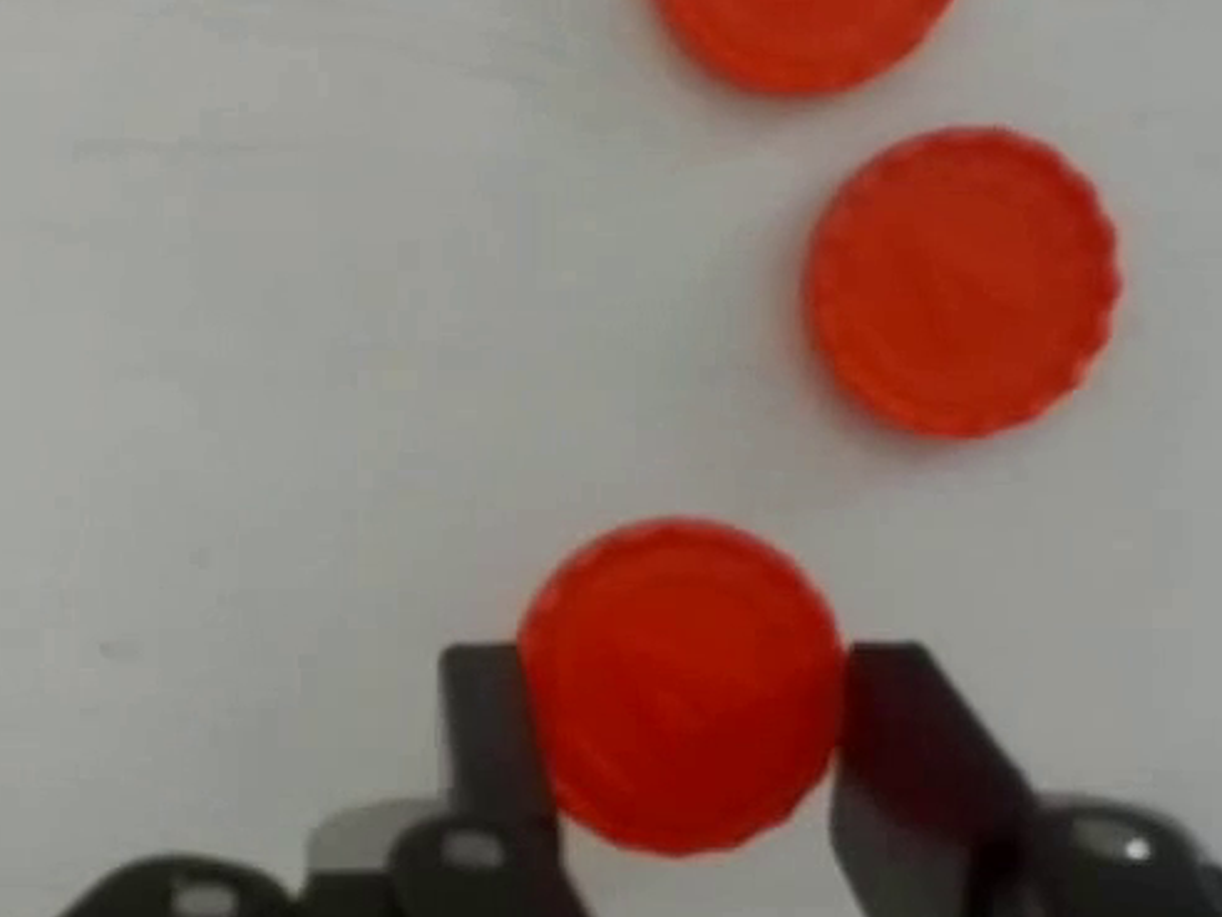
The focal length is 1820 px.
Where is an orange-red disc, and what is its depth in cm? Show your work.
Location: (959, 289)
Endpoints: (805, 283), (1118, 283)
Apparent size = 1118 − 805 = 313 px
Real size ≈ 3.2 cm
Depth = focal length × real size ÷ apparent size = 1820 × 3.2 ÷ 313 = 18.6 cm
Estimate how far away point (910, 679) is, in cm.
15.6
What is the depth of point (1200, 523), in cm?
19.8
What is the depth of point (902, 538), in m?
0.197
